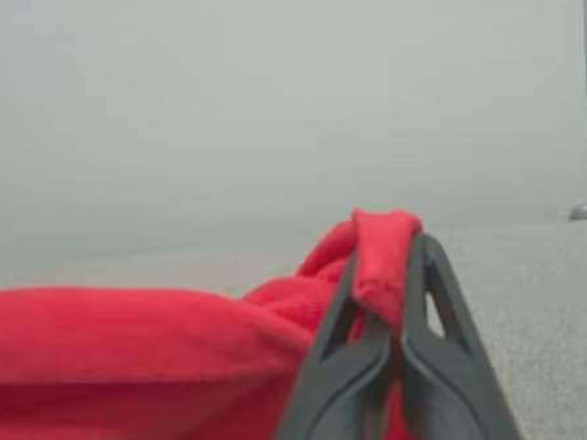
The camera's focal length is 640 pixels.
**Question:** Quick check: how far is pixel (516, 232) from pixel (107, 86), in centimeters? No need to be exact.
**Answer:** About 56 centimeters.

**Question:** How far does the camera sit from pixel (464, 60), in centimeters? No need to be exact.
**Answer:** That's 69 centimeters.

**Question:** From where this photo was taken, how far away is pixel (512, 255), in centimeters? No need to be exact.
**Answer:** Estimated at 41 centimeters.

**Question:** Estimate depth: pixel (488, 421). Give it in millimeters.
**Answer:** About 68 millimeters.

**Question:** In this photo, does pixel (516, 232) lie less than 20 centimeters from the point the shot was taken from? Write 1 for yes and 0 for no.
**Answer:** 0

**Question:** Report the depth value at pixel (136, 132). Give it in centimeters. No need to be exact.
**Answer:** It's 84 centimeters away.

